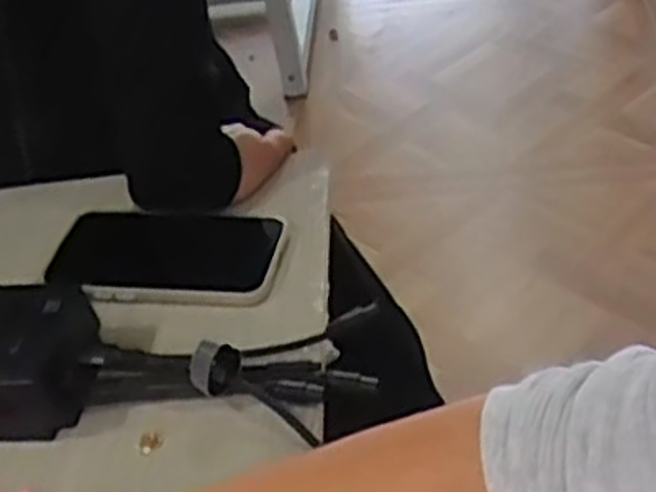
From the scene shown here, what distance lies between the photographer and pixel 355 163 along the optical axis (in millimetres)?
1839

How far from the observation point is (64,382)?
500mm

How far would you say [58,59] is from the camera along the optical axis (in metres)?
0.61

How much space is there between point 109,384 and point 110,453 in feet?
0.14

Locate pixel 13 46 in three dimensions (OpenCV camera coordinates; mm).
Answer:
(-201, -128, 613)

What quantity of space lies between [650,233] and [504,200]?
0.910ft

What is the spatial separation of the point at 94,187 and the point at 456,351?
97.0 centimetres

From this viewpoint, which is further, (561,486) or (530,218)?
(530,218)

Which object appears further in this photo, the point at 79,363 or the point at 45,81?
the point at 45,81

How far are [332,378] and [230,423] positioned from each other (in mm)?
58

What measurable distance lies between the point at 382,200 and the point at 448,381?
1.401 feet

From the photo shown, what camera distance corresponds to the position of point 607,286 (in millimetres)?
1513

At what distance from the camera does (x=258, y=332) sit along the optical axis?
1.780 ft

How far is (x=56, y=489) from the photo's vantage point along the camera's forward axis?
1.571ft

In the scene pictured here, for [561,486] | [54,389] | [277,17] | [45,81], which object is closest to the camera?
[561,486]

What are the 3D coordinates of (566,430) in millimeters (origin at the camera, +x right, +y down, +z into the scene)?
(81, 63, 314)

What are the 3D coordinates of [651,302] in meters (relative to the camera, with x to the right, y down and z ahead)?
(0.502, 0.088, 1.423)

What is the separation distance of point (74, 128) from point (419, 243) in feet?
3.55

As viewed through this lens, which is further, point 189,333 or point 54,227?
point 54,227

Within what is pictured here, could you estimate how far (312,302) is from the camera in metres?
0.55

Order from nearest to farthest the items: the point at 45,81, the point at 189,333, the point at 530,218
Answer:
1. the point at 189,333
2. the point at 45,81
3. the point at 530,218

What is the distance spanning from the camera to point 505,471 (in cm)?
32.7

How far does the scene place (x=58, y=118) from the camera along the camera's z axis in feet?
2.09
